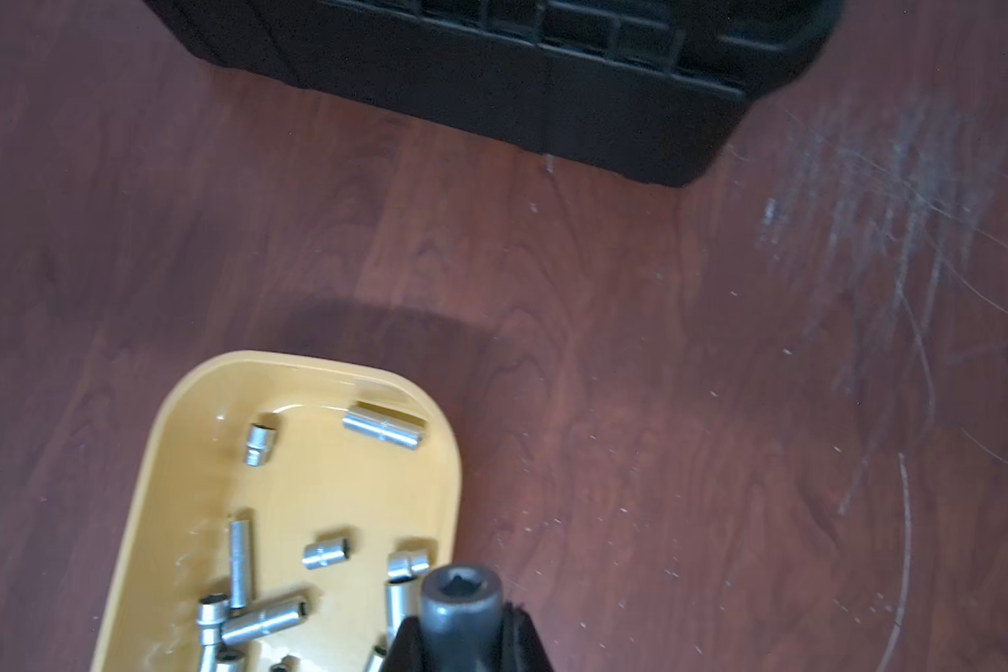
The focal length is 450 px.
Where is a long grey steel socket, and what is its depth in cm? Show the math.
Pixel: (281, 614)
Edge pixels: (222, 635), (308, 606)
Size in the image = sqrt((308 - 222)**2 + (635 - 606)**2) = 91 px
Real size ~ 5.1 cm
Distance from the camera = focal length * real size / size in the image = 450 * 5.1 / 91 = 25.2 cm
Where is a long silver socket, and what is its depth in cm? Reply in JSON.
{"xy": [228, 669], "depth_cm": 25.5}
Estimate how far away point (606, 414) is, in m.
0.27
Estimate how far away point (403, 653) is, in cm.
8.0
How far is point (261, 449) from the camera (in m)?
0.28
